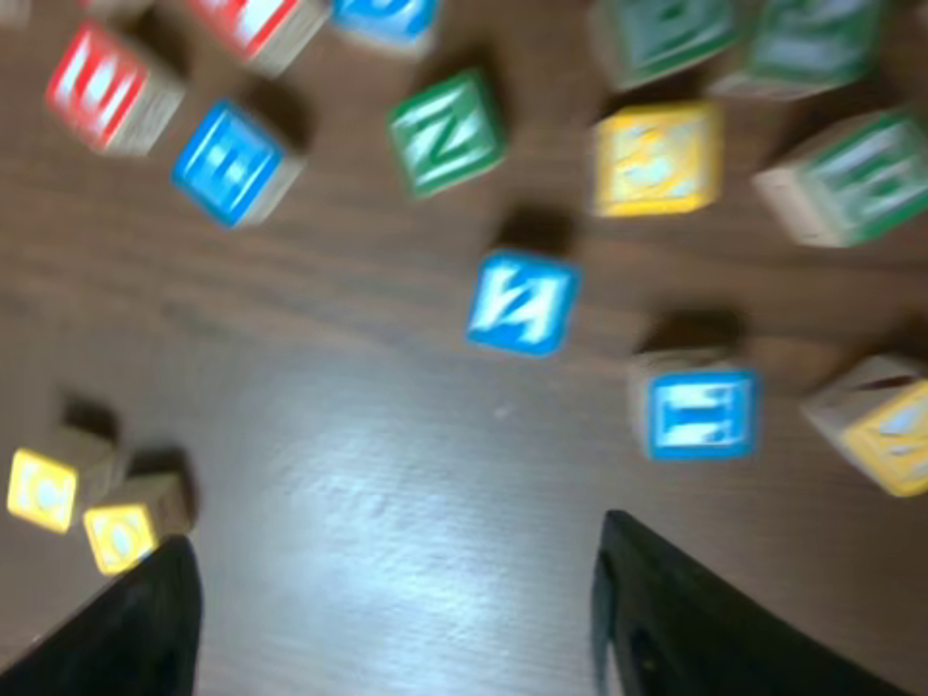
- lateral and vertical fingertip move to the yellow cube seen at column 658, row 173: 8.5 centimeters right, 4.0 centimeters up.
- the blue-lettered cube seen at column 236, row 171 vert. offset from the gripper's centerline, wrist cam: 3.6 centimeters up.
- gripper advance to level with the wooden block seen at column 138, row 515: 13.2 centimeters.
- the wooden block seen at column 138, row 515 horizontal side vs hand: Left.
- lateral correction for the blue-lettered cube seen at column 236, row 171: Left.
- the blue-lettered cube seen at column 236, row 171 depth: 21.5 centimeters.
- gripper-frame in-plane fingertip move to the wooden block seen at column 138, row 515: 10.0 centimeters left, 9.9 centimeters down.
